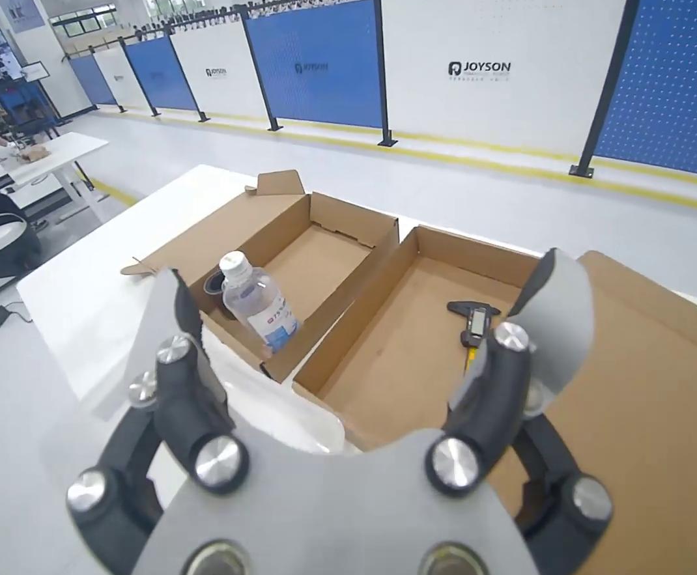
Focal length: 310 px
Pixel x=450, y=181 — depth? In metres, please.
2.11m
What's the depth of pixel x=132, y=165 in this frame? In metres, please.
3.37m
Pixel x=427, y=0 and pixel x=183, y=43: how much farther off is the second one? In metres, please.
1.54m
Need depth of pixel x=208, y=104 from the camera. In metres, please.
3.85m
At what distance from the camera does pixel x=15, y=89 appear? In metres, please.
3.97m
